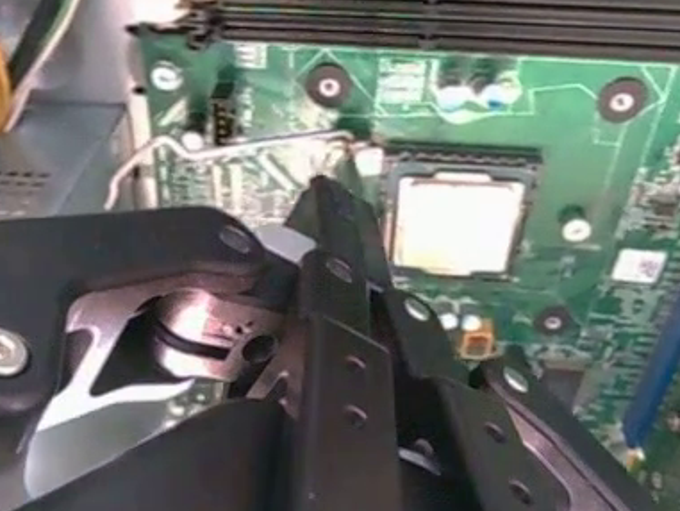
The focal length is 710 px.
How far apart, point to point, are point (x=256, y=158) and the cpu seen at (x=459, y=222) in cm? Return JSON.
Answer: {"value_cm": 6.1}
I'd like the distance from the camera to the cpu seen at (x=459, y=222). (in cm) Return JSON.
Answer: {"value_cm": 20.4}
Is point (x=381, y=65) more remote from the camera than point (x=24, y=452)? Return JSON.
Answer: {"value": true}
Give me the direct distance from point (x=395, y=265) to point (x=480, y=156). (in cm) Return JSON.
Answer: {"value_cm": 4.2}
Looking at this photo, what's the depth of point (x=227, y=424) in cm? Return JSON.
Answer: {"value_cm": 8.5}
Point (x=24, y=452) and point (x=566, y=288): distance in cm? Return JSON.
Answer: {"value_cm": 18.5}
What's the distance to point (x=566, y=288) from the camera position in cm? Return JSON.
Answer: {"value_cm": 22.5}
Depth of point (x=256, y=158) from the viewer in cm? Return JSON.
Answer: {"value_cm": 20.2}
